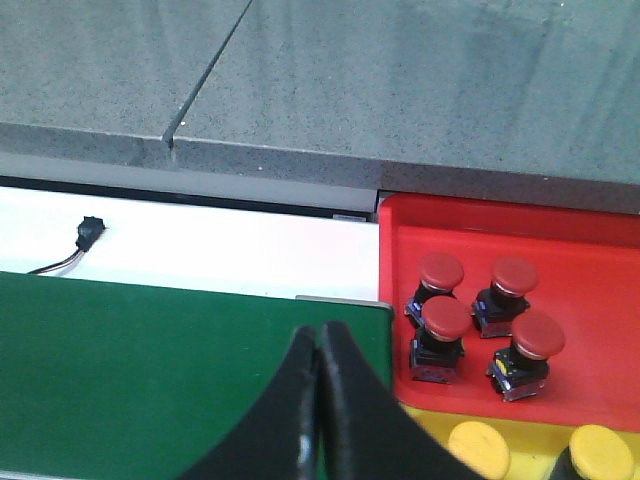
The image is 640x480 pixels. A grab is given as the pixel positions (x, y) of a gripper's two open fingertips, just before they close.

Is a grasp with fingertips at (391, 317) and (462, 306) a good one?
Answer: No

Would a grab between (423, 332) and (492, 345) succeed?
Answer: No

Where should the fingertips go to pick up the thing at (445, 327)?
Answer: [[402, 335], [475, 338]]

